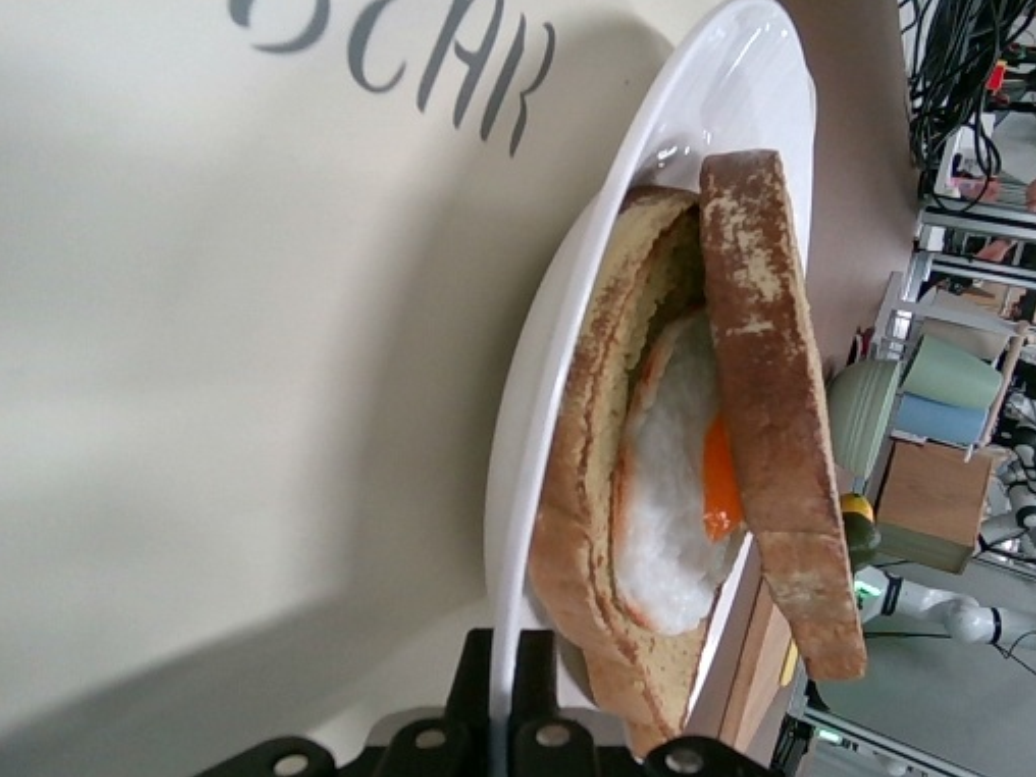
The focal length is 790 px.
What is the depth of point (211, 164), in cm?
10.7
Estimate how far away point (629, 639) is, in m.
0.17
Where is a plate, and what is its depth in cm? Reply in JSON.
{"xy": [731, 92], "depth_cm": 20.8}
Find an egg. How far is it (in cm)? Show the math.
Pixel: (678, 492)
Edges: (679, 319), (679, 631)
Size in pixels = 631 - 319 = 312 px
Real size: about 7.3 cm
Depth = focal length * real size / size in pixels = 790 * 7.3 / 312 = 18.5 cm
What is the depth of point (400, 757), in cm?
11.3
